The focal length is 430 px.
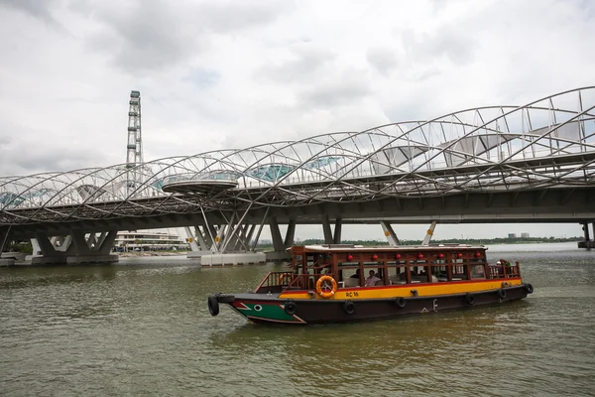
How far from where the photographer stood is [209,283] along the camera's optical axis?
3275 cm

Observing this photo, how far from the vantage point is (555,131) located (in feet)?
119

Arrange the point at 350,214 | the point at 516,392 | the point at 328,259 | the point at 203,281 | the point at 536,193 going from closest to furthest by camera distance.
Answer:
1. the point at 516,392
2. the point at 328,259
3. the point at 203,281
4. the point at 536,193
5. the point at 350,214

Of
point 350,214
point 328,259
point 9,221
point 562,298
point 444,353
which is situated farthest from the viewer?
point 9,221

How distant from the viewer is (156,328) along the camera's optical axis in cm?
1636

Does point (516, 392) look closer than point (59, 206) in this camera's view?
Yes

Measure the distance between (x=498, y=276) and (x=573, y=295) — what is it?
4745mm

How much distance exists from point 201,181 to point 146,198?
16.7 metres

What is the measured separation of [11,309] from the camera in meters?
22.6

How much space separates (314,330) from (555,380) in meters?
7.29

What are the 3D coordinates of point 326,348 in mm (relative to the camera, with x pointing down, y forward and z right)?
(4416, 12711, 860)

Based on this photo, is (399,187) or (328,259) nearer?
(328,259)

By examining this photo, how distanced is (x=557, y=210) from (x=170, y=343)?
55.8 meters

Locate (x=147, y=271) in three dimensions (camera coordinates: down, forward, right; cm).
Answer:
(845, 5016, -1742)

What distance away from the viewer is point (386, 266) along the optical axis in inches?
688

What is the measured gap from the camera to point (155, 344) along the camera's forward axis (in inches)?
544

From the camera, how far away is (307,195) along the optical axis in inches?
2160

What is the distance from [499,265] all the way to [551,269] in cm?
2187

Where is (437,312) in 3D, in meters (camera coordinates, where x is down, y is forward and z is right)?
(4.73, 18.00, 5.84)

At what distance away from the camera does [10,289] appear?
1313 inches

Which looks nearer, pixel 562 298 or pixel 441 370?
pixel 441 370

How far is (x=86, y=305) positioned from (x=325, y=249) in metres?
14.5

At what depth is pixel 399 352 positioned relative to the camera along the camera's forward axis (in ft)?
40.1
